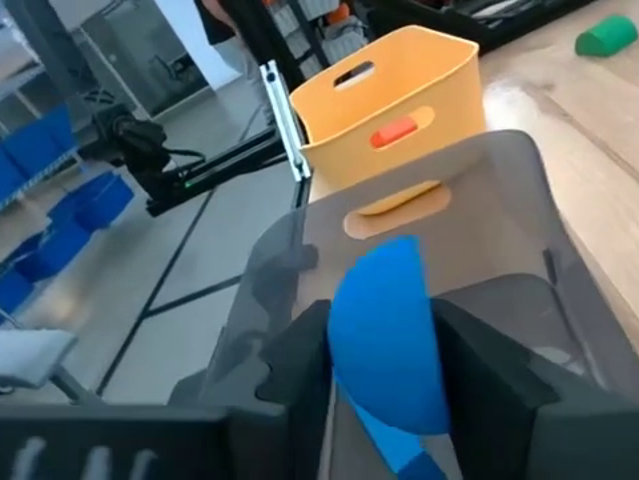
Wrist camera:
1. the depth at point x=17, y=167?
Close to 2.97 m.
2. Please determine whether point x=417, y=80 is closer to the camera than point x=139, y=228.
yes
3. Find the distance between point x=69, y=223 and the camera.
Roughly 3.25 m from the viewpoint.
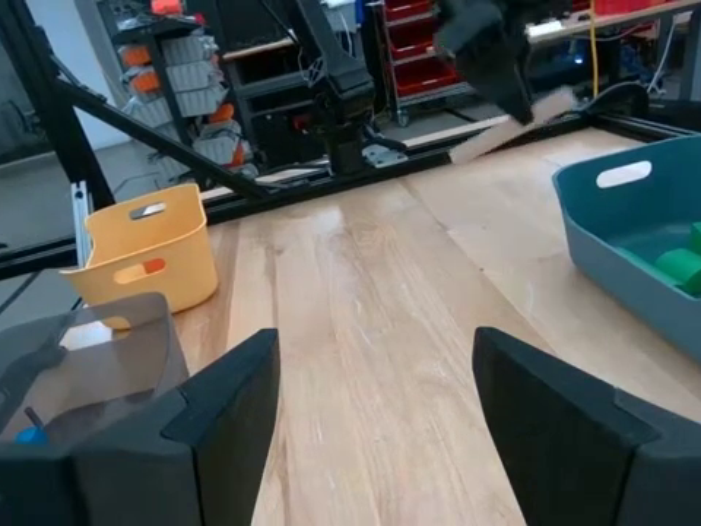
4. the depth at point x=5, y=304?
Close to 2.71 m.
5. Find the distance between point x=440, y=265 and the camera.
Roughly 0.45 m from the viewpoint.
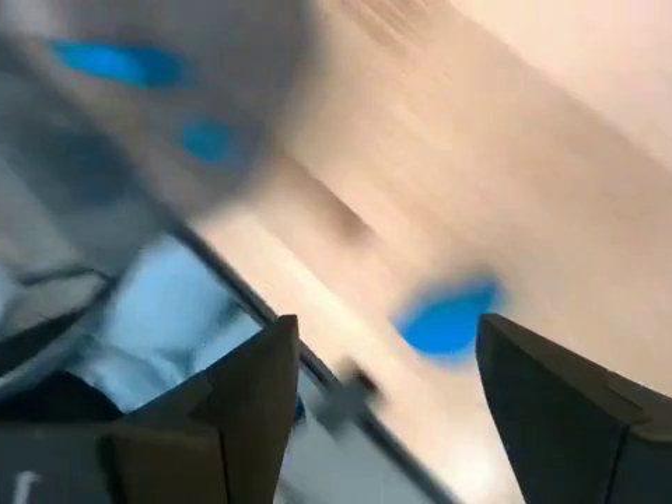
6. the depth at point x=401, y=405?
Close to 0.24 m.
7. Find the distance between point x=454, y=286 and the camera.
Roughly 0.20 m from the viewpoint.
